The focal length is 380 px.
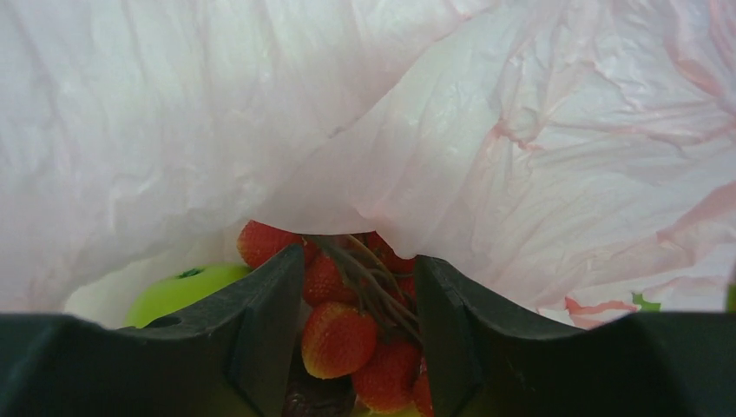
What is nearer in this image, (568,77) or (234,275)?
(234,275)

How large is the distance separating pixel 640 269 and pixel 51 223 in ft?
1.18

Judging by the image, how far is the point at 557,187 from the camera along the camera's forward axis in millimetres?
228

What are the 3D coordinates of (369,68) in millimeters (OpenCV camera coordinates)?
(3, -85, 229)

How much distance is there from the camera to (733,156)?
22.9cm

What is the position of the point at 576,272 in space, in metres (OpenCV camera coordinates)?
(0.129, 0.039, 0.227)

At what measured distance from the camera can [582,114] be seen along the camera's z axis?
0.755ft

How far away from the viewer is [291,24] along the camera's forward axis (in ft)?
0.76

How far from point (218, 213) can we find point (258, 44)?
0.11 metres

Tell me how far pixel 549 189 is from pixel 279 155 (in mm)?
166

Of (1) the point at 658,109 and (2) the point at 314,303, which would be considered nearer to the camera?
(2) the point at 314,303

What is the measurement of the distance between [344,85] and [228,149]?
0.269ft

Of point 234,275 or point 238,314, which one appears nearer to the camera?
point 238,314

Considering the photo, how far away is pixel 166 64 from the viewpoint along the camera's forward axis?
0.23 metres

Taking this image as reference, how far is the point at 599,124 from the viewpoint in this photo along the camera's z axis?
9.11 inches

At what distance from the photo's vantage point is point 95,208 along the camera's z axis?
223 mm

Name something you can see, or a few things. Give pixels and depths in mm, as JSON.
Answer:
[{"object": "green apple", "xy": [174, 290], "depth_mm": 181}]

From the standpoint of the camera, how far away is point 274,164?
0.23 meters
